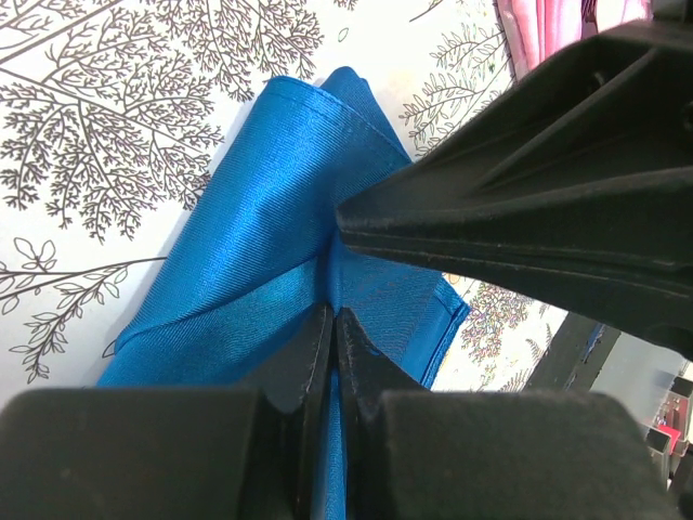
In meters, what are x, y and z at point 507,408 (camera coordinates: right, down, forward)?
(0.013, 0.011, 0.032)

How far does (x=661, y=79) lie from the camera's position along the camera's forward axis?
8.9 cm

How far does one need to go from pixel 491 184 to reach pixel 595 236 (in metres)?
0.027

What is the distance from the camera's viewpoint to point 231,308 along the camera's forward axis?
4.72 inches

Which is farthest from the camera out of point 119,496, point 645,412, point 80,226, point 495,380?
point 645,412

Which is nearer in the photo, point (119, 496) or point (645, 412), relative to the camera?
point (119, 496)

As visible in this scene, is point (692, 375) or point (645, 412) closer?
point (645, 412)

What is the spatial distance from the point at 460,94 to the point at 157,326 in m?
0.147

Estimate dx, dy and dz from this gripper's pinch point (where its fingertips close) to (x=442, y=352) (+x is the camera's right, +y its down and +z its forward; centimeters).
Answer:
(5.3, 2.6, 6.0)

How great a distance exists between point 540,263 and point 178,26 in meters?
0.101

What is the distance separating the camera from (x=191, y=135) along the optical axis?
111 millimetres

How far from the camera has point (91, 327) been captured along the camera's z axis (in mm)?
107

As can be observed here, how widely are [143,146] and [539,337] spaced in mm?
276

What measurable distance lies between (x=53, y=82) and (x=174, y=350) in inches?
2.67

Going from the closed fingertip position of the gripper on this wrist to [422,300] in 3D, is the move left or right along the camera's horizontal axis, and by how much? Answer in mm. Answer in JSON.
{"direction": "right", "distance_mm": 36}

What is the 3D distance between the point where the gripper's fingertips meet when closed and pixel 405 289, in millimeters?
32

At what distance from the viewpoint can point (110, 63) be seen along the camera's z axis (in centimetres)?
9.6

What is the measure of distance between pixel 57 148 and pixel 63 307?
1.47 inches

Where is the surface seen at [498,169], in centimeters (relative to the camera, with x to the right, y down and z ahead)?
(3.6, -2.1, 9.6)

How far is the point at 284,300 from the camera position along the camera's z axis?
133 millimetres

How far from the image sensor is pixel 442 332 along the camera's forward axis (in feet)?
0.679

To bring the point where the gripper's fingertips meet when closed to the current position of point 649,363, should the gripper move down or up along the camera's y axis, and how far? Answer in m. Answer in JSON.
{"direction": "down", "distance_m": 0.112}

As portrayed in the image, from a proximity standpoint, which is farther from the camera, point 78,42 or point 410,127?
point 410,127

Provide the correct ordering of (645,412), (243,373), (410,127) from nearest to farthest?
(243,373), (410,127), (645,412)

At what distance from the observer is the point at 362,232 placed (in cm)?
11.1

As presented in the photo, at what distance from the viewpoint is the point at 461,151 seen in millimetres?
114

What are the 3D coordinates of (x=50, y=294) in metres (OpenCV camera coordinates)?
(-0.068, 0.007, 0.100)
